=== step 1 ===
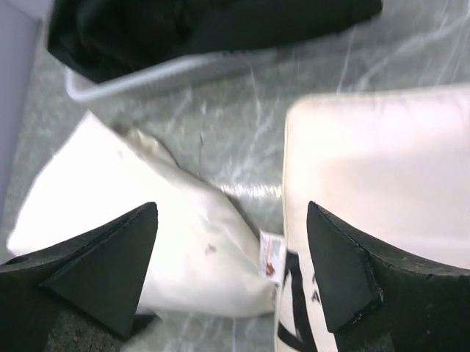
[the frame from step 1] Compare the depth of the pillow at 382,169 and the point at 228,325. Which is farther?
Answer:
The point at 228,325
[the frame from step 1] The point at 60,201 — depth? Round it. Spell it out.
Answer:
Fifty-one centimetres
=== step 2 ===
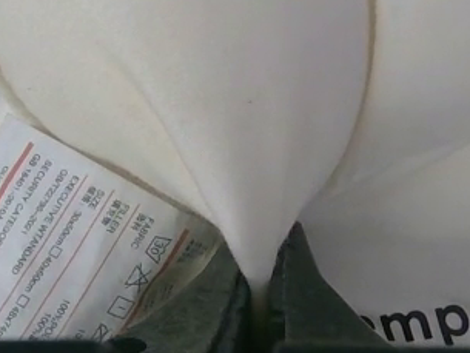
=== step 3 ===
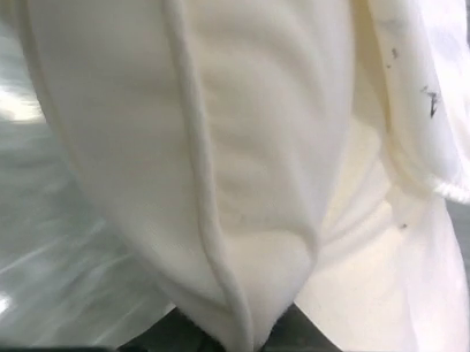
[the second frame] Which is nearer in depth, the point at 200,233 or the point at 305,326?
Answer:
The point at 305,326
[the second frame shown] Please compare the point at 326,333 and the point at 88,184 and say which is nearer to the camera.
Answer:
The point at 326,333
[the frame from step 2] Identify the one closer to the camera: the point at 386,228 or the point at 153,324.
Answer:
The point at 153,324
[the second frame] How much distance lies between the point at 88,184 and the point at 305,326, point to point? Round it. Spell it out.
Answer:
Seven centimetres
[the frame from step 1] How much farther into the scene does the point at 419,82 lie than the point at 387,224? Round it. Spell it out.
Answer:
Nine centimetres
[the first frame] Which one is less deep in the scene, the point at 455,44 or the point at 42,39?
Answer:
The point at 455,44
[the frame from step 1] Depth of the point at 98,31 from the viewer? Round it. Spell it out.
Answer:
Thirty-three centimetres
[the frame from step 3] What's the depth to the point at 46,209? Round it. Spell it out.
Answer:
Twenty-eight centimetres
